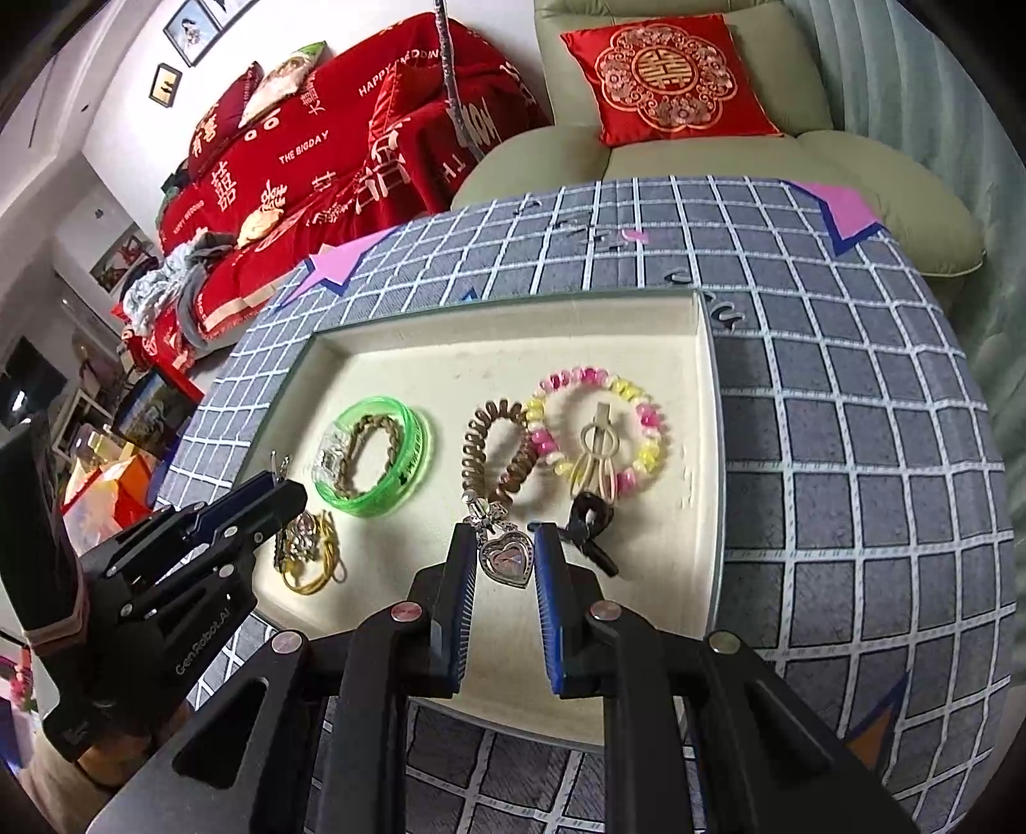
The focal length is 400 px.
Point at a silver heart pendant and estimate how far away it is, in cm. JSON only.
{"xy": [507, 557], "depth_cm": 12.9}
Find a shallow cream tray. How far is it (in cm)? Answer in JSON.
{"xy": [443, 363], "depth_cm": 26.1}
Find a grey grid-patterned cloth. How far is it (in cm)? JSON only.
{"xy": [821, 499], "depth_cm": 13.8}
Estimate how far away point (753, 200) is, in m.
0.256
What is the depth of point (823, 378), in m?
0.164
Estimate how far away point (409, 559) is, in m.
0.195
